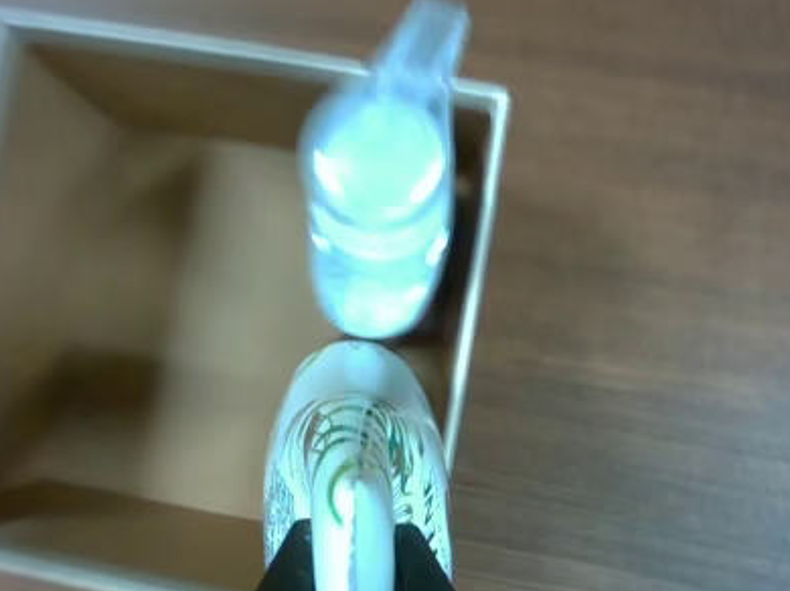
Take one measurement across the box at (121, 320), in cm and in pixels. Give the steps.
Actual span ≈ 19.1 cm
Opposite edges: (75, 586), (172, 33)
Span in pixels = √((172 - 75)² + (586 - 33)²) = 561 px
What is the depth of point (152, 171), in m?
0.33
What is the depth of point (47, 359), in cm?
30.3
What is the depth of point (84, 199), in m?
0.31
